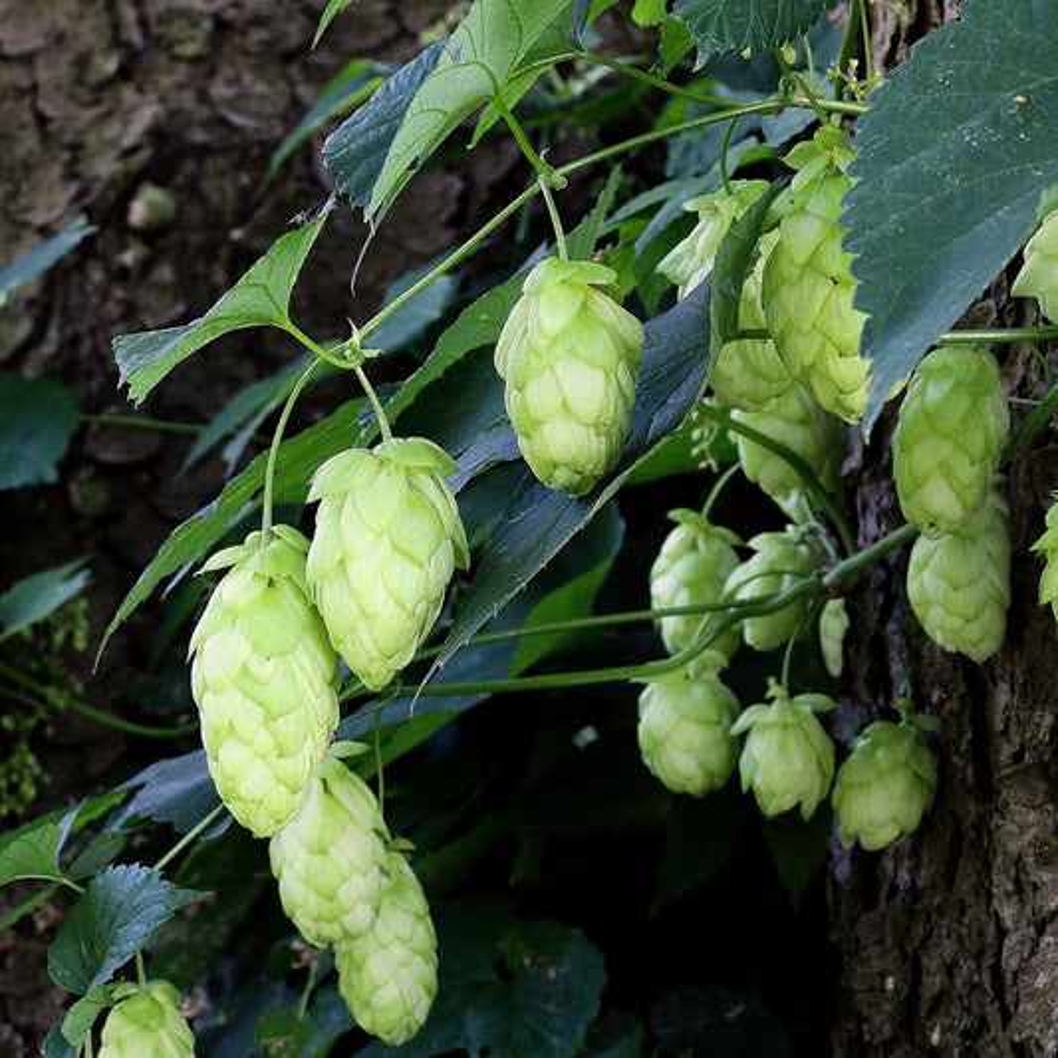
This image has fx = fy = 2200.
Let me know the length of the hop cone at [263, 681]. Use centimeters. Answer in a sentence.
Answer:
The actual length of the hop cone at [263, 681] is close to 4.4 centimetres.
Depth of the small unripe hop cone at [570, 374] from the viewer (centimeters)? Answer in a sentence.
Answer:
The small unripe hop cone at [570, 374] sits 31.9 centimetres from the camera.
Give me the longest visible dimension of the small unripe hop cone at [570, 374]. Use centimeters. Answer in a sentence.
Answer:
At full length, the small unripe hop cone at [570, 374] measures close to 3.4 centimetres.
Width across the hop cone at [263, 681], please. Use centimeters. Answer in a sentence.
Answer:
To grasp the hop cone at [263, 681], the gripper must open about 2.2 centimetres.
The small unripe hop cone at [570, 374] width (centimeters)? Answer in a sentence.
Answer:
The true width of the small unripe hop cone at [570, 374] is 2.0 centimetres.
